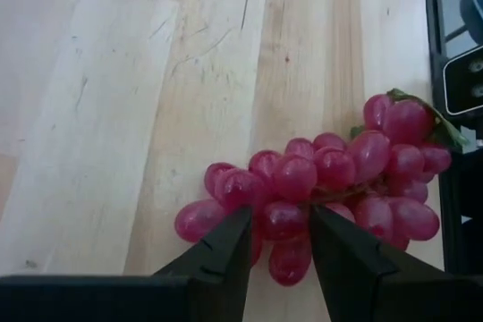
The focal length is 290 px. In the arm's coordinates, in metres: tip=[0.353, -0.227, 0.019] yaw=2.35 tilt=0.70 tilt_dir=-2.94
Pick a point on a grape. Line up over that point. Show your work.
Grape: at (283, 221)
Spot straight below the gripper: (283, 214)
Gap right in the image: about -0.003 m
Gap up in the image: about -0.003 m
Image right, in the arm's axes = (cos(yaw), sin(yaw)) = (cos(2.35), sin(2.35)) = (-0.703, 0.711)
Image up, in the arm's axes = (-sin(yaw), cos(yaw)) = (-0.711, -0.703)
Move = gap right * image right + gap up * image up = -0.003 * (-0.703, 0.711) + (-0.003) * (-0.711, -0.703) = (0.004, 0.000) m
Goal = tip + move = (0.353, -0.227) + (0.004, 0.000) = (0.357, -0.227) m
Length of the move = sqrt(0.004^2 + 0.000^2) = 0.004 m
Lined up to begin with (within 0.02 m)? 0.004 < 0.02, so yes
